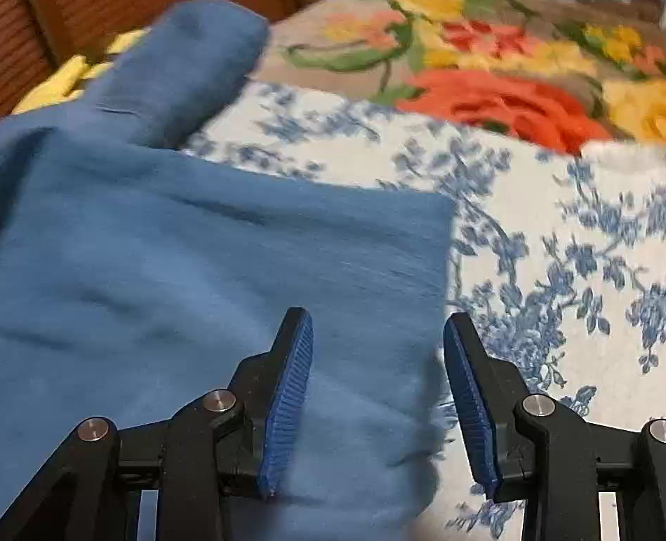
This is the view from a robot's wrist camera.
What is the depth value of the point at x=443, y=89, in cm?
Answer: The point at x=443, y=89 is at a depth of 75.1 cm.
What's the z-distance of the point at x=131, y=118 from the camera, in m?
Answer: The depth of the point at x=131, y=118 is 0.284 m.
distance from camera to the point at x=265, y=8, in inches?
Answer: Relative to the camera, the point at x=265, y=8 sits at a depth of 41.0 in.
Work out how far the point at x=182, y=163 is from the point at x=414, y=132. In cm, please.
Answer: The distance of the point at x=182, y=163 from the point at x=414, y=132 is about 15.9 cm.
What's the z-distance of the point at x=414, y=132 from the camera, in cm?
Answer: The range from the camera to the point at x=414, y=132 is 27.3 cm.
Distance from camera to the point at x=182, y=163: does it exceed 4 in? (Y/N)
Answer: Y
